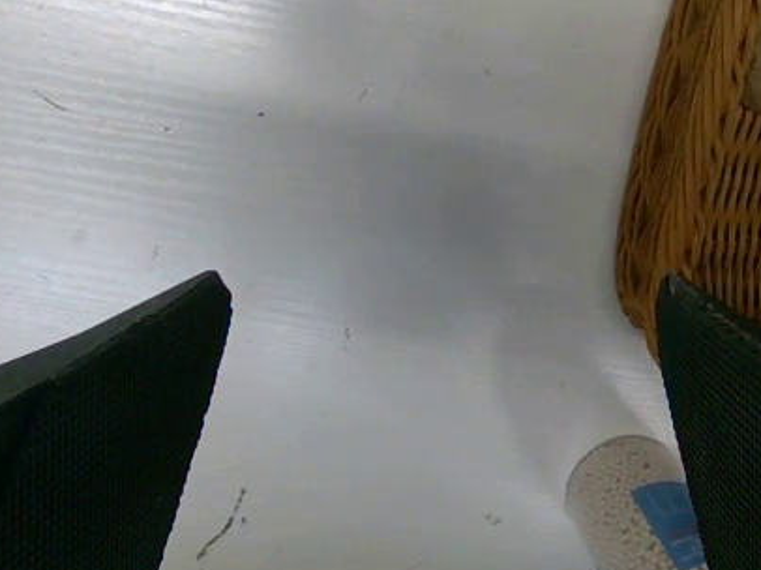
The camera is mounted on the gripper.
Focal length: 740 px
**Question:** How much more must the gripper move forward for its fingers to be level with the small blue label at x=673, y=522?
**Answer:** 0.007 m

**Question:** Sideways, where's the small blue label at x=673, y=522 compared to the fingertips?
**Answer:** right 0.090 m

